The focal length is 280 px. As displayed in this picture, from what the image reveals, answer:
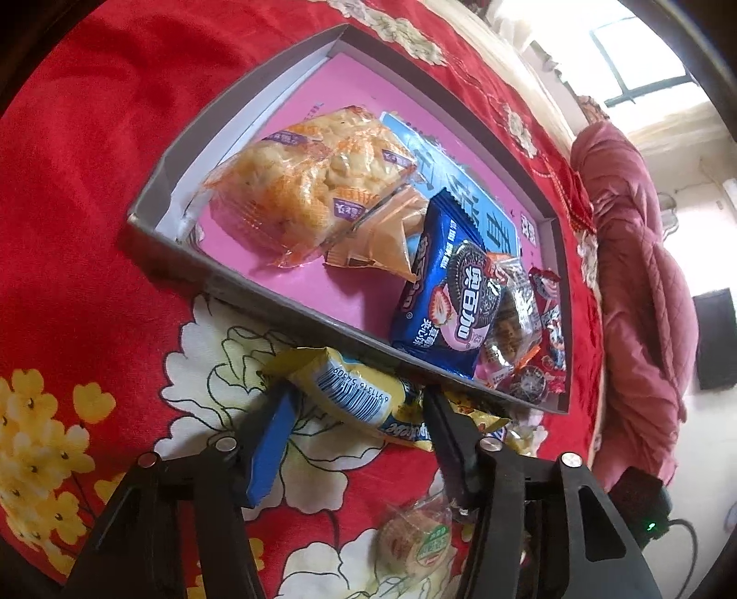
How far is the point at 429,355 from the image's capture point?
4.73 inches

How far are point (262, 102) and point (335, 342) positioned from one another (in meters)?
0.13

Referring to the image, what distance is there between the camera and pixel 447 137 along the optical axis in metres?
0.20

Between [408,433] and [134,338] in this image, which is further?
[408,433]

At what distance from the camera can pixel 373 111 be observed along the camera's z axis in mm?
161

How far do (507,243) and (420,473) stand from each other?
0.20 meters

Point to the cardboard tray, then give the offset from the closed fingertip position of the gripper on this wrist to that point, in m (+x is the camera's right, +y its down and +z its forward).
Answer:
[152,203], offset (-0.063, -0.069, -0.067)

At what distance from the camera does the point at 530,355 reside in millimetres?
179

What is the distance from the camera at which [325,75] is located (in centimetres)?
14.3

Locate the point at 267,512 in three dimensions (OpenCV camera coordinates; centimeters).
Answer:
(-3.8, 7.9, 9.0)

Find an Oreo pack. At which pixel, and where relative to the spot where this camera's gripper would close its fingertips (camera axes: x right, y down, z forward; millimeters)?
(442, 295), offset (34, -43, -12)

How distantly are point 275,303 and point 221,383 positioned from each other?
0.04 metres

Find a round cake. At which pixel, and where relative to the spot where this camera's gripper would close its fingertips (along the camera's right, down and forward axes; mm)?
[415,535], offset (26, 71, -25)

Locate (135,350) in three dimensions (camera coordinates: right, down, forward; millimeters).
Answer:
(-76, 12, 73)

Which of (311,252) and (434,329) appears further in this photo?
(434,329)

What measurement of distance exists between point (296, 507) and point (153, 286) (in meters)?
0.10

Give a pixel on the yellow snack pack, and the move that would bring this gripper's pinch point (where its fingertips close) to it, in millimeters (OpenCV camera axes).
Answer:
(350, 396), offset (-4, -6, -32)

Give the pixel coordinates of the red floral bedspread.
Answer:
(83, 194)

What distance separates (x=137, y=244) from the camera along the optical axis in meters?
0.07

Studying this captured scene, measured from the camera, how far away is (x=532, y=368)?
0.548ft

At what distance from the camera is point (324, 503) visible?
0.341 feet
